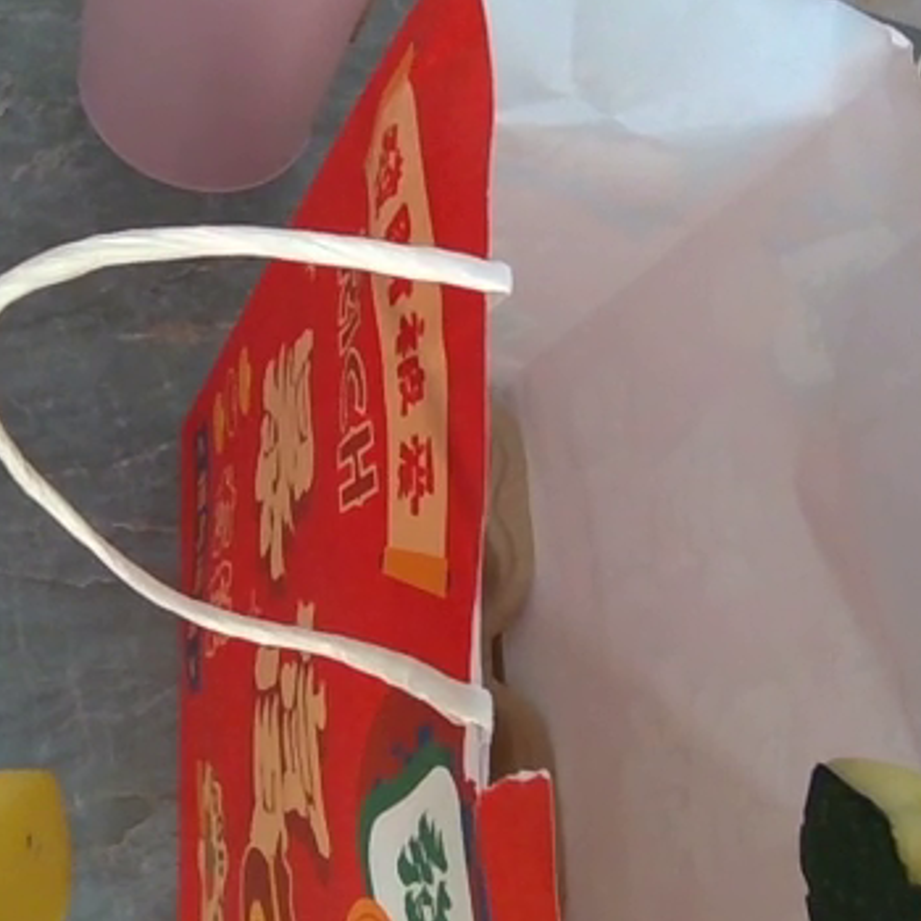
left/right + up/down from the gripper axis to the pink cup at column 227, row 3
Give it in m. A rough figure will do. Left: 0.07 m; up: 0.05 m.
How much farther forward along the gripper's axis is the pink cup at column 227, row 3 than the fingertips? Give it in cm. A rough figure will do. 31 cm.
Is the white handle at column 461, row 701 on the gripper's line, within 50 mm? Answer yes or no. Yes.
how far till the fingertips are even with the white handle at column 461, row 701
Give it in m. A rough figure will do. 0.04 m.
